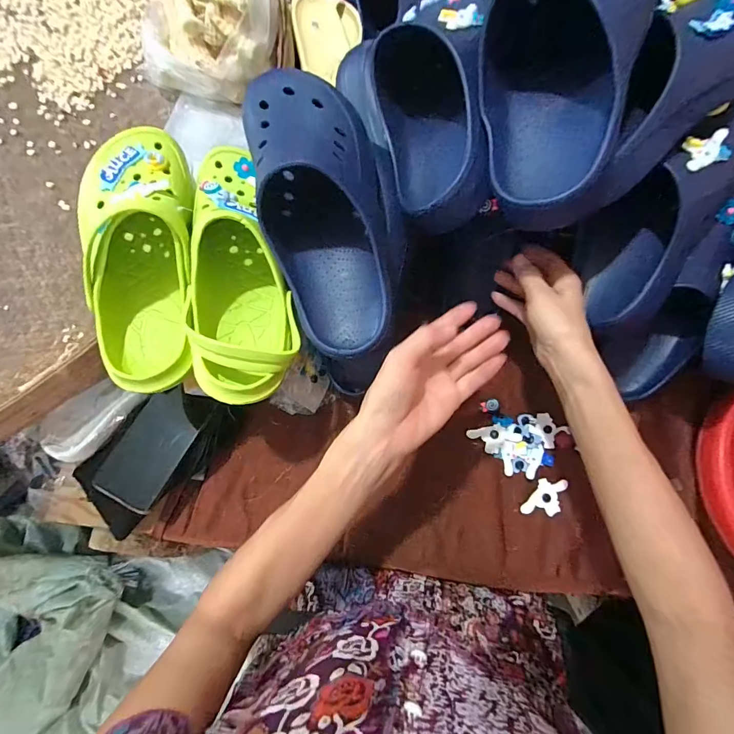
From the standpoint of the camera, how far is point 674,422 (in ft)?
1.665

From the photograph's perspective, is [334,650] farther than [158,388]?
No

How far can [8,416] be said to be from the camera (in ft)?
1.435

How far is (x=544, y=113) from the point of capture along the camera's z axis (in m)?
0.361

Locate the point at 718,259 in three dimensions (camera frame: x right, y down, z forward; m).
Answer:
(0.387, -0.119, 0.448)

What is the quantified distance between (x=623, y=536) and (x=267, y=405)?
1.348 ft

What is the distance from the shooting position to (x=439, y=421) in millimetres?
339

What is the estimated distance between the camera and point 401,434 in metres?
0.317

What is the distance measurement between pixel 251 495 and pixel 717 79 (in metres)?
0.631

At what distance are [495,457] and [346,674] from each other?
31.0cm

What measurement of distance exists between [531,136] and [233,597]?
1.531 ft

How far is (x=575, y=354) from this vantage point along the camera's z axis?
354 millimetres

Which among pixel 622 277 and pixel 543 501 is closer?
pixel 622 277

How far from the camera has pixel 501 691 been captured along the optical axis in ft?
0.982

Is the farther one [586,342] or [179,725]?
[586,342]

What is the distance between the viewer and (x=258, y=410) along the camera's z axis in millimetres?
538

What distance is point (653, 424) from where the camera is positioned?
520mm

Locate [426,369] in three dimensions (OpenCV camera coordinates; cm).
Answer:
(5.1, 0.2, 35.1)

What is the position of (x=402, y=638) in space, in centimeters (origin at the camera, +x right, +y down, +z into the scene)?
(2.9, 22.1, 33.1)

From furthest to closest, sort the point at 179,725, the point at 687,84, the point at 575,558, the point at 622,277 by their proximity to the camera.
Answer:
the point at 575,558
the point at 622,277
the point at 687,84
the point at 179,725

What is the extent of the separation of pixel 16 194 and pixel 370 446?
720 mm

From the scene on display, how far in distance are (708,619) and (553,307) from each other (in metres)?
0.259

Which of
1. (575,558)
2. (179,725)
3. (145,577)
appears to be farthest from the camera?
(145,577)
